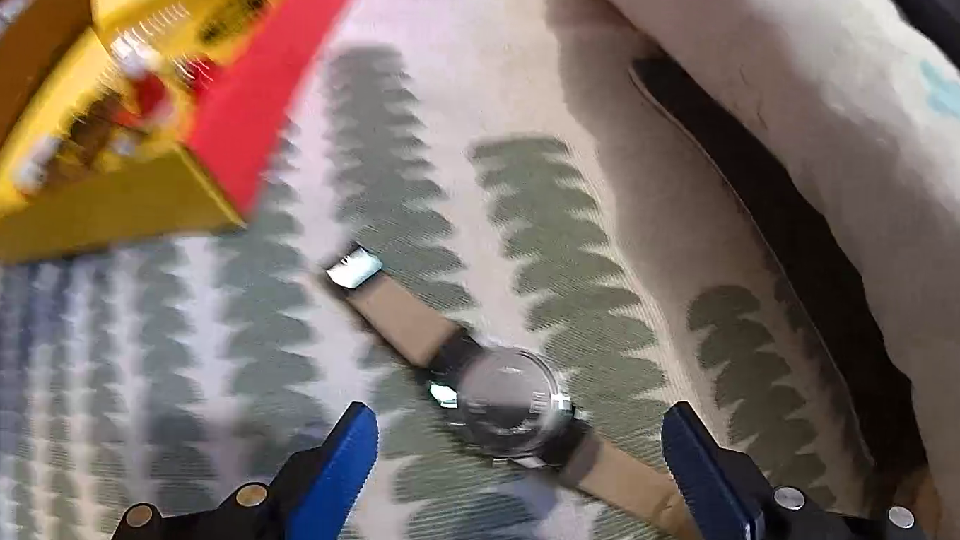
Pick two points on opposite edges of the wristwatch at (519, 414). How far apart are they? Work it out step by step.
Physical span ≈ 3.8 cm
Edge pixels: (482, 454), (557, 374)
Span in pixels = √((557 - 482)² + (454 - 374)²) = 110 px
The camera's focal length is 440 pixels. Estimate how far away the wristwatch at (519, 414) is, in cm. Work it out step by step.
Distance from the camera = focal length × physical span / span in pixels = 440 × 3.8 / 110 = 15.2 cm
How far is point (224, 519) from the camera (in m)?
0.062
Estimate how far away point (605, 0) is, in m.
0.248
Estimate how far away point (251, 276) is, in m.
0.163
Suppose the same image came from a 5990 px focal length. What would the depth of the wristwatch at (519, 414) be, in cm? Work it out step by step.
Distance from the camera = focal length × physical span / span in pixels = 5990 × 3.8 / 110 = 206.9 cm
